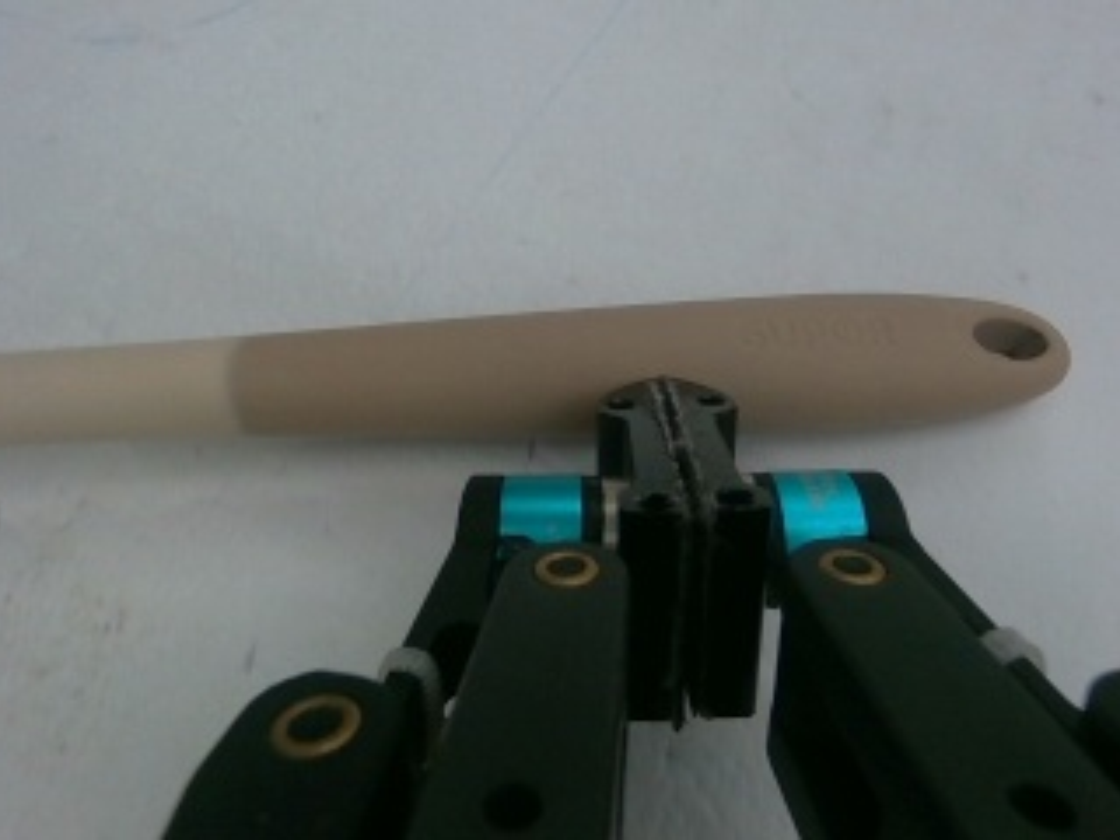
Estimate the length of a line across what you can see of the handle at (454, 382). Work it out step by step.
True size ≈ 1.5 cm
Opposite edges: (452, 319), (456, 438)
Size in pixels = √((456 − 452)² + (438 − 319)²) = 119 px
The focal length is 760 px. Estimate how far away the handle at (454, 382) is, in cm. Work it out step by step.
Distance from the camera = focal length × true size ÷ size in pixels = 760 × 1.5 ÷ 119 = 9.6 cm
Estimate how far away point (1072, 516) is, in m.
0.117
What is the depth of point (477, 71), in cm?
15.6
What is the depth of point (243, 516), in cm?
11.3
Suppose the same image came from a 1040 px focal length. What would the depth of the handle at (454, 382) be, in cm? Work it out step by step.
Distance from the camera = focal length × true size ÷ size in pixels = 1040 × 1.5 ÷ 119 = 13.1 cm
